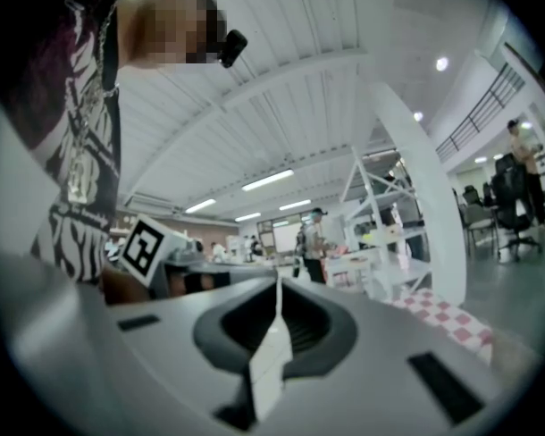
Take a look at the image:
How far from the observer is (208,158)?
226.4cm

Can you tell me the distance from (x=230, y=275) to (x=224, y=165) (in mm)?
2854

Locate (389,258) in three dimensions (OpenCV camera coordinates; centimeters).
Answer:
(172.6, 62.5, 154.6)

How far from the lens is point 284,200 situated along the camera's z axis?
4706mm

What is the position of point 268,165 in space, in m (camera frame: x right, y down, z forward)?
(-0.096, -1.160, 2.844)

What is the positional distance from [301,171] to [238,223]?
3490mm

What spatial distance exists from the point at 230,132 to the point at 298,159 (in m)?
1.57

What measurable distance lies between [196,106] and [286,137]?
144.0 centimetres

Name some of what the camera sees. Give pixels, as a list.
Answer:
- checked cloth [445,321]

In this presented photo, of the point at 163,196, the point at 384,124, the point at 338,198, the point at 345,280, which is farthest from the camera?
the point at 338,198

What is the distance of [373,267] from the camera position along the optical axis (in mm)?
1444

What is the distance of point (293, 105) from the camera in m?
1.45

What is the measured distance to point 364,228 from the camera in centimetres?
198.7

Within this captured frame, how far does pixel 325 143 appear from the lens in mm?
2284

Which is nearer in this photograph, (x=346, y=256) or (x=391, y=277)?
(x=391, y=277)

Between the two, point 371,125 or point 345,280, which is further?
point 345,280

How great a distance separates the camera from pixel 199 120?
126.7 cm

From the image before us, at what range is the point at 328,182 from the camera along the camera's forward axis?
425.9 cm
